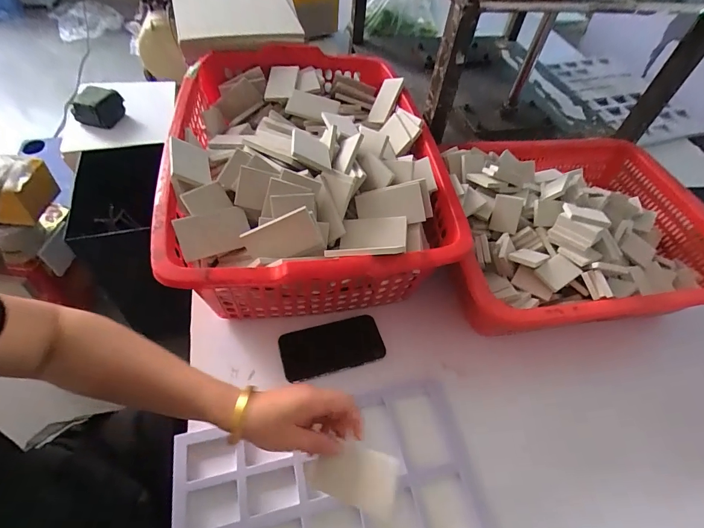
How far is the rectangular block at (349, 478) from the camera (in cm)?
38.1
